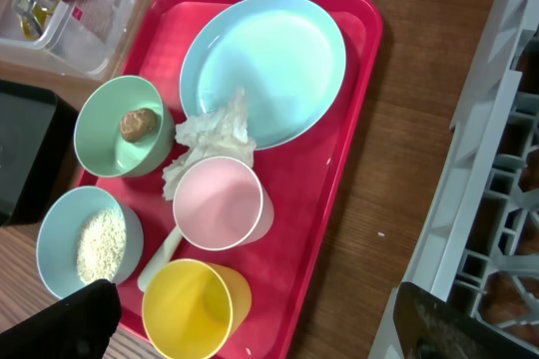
| the yellow cup seen at column 195, row 303 side-to-side offset relative to the gripper (centimetres; use signs: + is right) | -6 |
| the yellow cup seen at column 195, row 303 offset from the gripper tips along pointing direction (centimetres) | 16 |
| Wrist-cam up/down from the gripper's centerline toward the yellow cup seen at column 195, row 303 | down |
| axial distance tip to the pink cup seen at column 222, row 203 (centimetres) | 16 |
